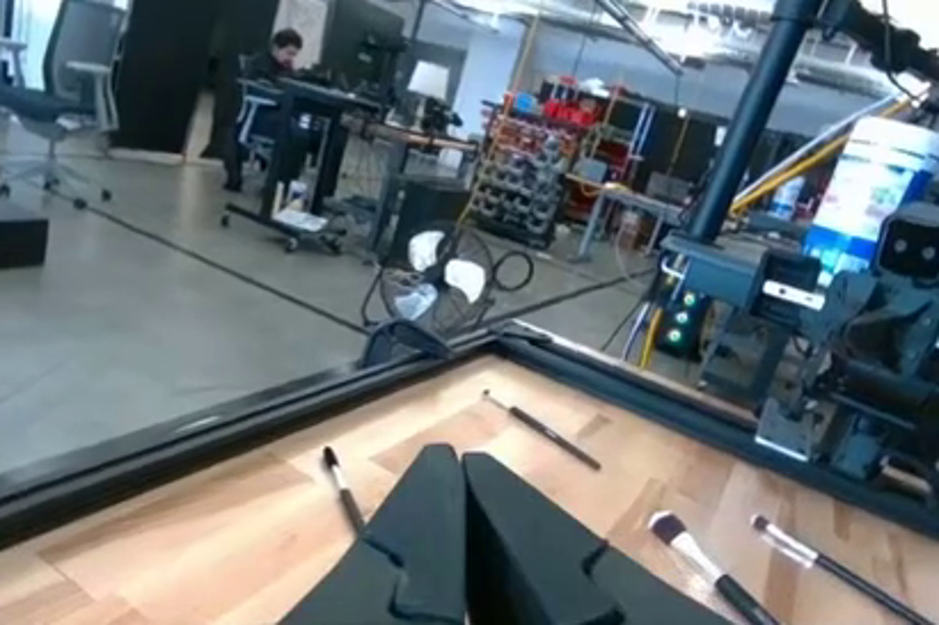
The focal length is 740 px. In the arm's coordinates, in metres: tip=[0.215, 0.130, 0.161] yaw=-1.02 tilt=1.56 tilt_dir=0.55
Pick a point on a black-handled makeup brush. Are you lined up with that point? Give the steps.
Black-handled makeup brush: pixel (665, 525)
Spot straight below the gripper: below the image
Offset right in the image ≈ 0.171 m
Offset up in the image ≈ 0.252 m
Image right, in the arm's axes = (cos(yaw), sin(yaw)) = (cos(-1.02), sin(-1.02)) = (0.523, -0.852)
Image up, in the arm's axes = (-sin(yaw), cos(yaw)) = (0.852, 0.523)
Move = offset right × image right + offset up × image up = 0.171 × (0.523, -0.852) + 0.252 × (0.852, 0.523) = (0.304, -0.014) m
Target = tip + move = (0.215, 0.130) + (0.304, -0.014) = (0.519, 0.116) m
Length of the move = √(0.304² + (-0.014)²) = 0.304 m
Lined up (within 0.02 m)? 0.304 ≥ 0.02, so no
